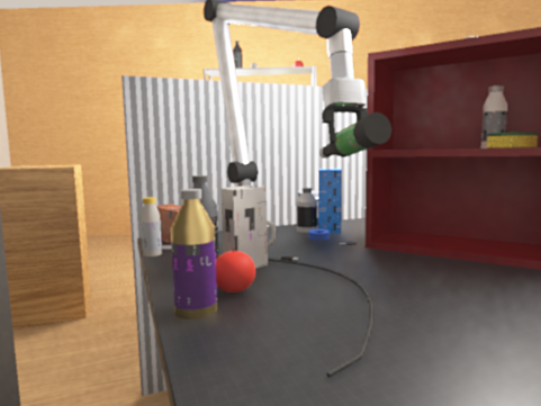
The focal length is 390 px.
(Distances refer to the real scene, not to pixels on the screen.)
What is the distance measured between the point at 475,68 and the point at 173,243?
846mm

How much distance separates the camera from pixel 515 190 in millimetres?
930

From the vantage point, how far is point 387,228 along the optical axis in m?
1.08

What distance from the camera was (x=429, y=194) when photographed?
1.04 metres

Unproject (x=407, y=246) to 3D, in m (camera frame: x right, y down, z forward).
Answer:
(0.329, 0.106, 0.925)

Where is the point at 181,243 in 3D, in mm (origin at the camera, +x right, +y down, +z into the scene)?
(-130, 59, 565)

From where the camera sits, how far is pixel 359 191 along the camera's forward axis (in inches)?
68.73

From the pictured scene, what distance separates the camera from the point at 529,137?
816 millimetres

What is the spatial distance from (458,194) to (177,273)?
0.77 metres

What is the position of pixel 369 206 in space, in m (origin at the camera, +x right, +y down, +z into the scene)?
(0.247, 0.009, 0.966)

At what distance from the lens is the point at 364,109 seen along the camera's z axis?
2.767 ft

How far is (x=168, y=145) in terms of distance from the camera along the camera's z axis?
142.2 centimetres

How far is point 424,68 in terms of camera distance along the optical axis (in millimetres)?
1011

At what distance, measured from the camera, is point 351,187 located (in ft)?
5.67

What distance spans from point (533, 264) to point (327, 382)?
2.006ft
